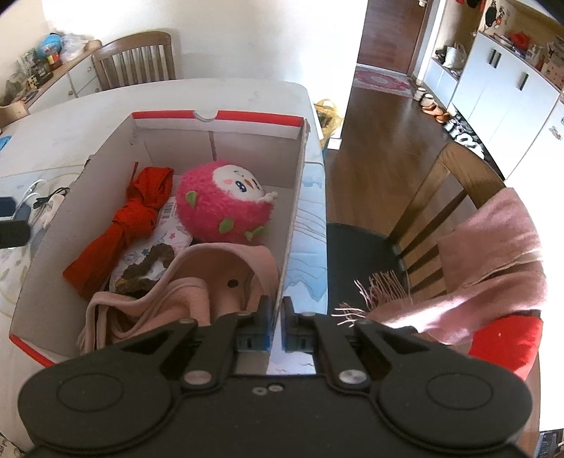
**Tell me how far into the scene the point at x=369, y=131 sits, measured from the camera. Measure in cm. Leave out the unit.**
165.7

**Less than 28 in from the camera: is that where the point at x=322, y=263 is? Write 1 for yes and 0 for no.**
1

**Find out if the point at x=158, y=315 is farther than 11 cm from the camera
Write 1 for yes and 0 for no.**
1

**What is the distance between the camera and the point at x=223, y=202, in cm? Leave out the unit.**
22.5

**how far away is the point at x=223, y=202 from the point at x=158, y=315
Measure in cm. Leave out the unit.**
11.0

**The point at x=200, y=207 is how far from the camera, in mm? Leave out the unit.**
223

